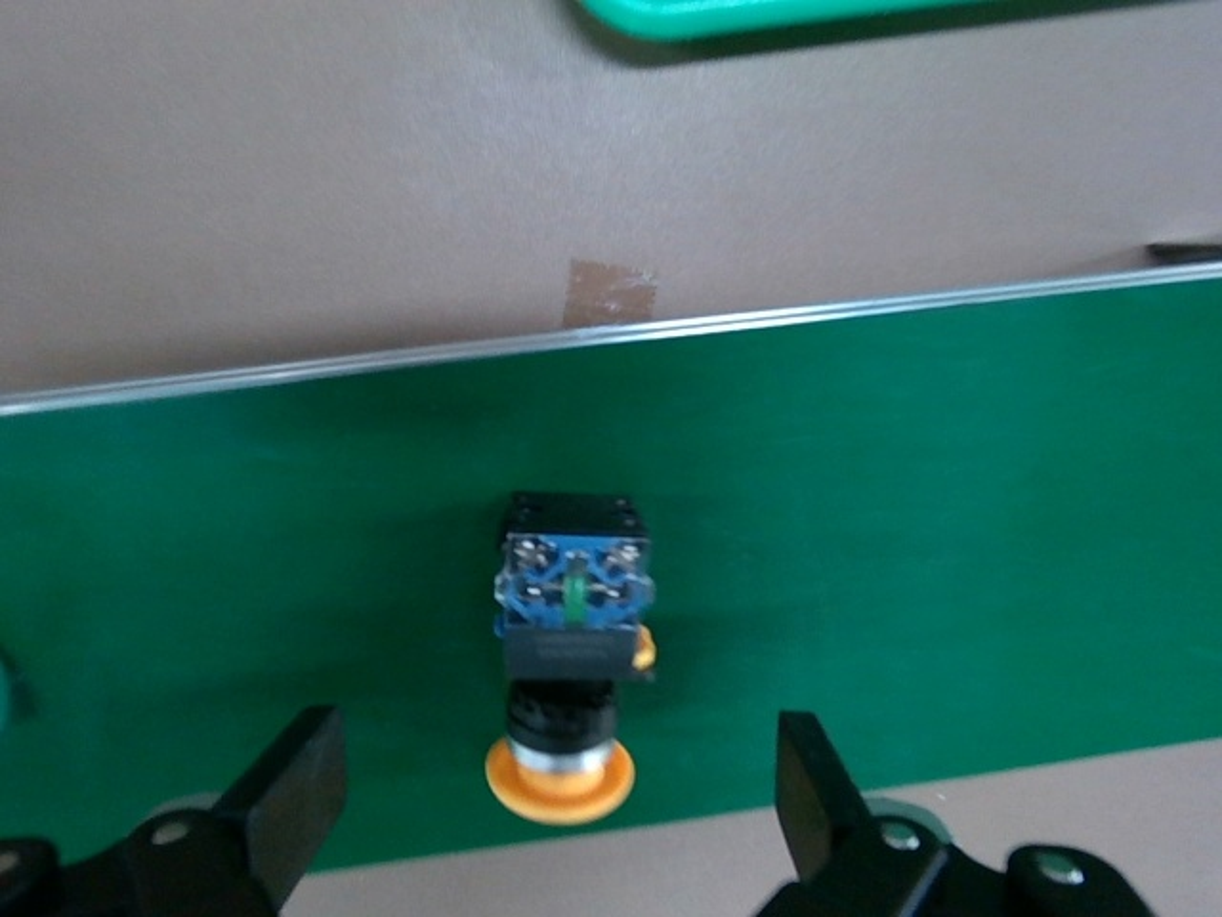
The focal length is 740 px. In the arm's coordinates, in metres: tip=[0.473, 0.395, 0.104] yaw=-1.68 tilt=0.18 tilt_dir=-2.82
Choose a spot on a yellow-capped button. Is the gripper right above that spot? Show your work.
Yellow-capped button: pixel (571, 660)
Spot straight below the gripper: (566, 702)
Offset right in the picture: about 0.002 m
Offset up in the picture: about 0.013 m
Picture right, in the arm's axes = (cos(yaw), sin(yaw)) = (cos(-1.68), sin(-1.68)) = (-0.109, -0.994)
Picture up, in the arm's axes = (-sin(yaw), cos(yaw)) = (0.994, -0.109)
Move = offset right * picture right + offset up * picture up = 0.002 * (-0.109, -0.994) + 0.013 * (0.994, -0.109) = (0.013, -0.003) m
Target = tip + move = (0.473, 0.395) + (0.013, -0.003) = (0.486, 0.392) m
Distance to move = sqrt(0.013^2 + (-0.003)^2) = 0.013 m
Lined up (within 0.02 m)? 0.013 < 0.02, so yes
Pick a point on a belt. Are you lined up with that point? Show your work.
Belt: pixel (917, 497)
Spot straight below the gripper: (566, 702)
Offset right in the picture: about 0.098 m
Offset up in the picture: about 0.037 m
Picture right, in the arm's axes = (cos(yaw), sin(yaw)) = (cos(-1.68), sin(-1.68)) = (-0.109, -0.994)
Picture up, in the arm's axes = (-sin(yaw), cos(yaw)) = (0.994, -0.109)
Move = offset right * picture right + offset up * picture up = 0.098 * (-0.109, -0.994) + 0.037 * (0.994, -0.109) = (0.026, -0.101) m
Target = tip + move = (0.473, 0.395) + (0.026, -0.101) = (0.499, 0.294) m
Distance to move = sqrt(0.026^2 + (-0.101)^2) = 0.104 m
Lined up (within 0.02 m)? 0.104 >= 0.02, so no
